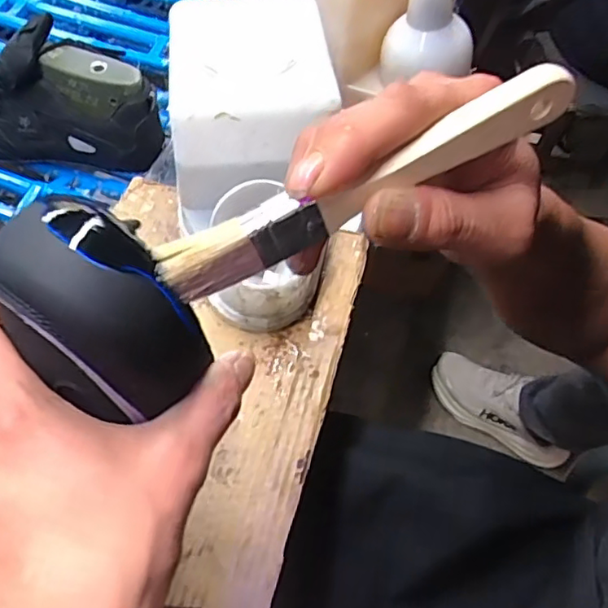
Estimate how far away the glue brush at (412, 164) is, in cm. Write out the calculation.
Opposite edges: (158, 279), (576, 81)
Real size parallel to the image plane ≈ 16.7 cm
Apparent size = sqrt((576 - 158)^2 + (279 - 81)^2) = 463 px
Focal length ≈ 590 px
Depth = focal length * real size / apparent size = 590 * 16.7 / 463 = 21.3 cm
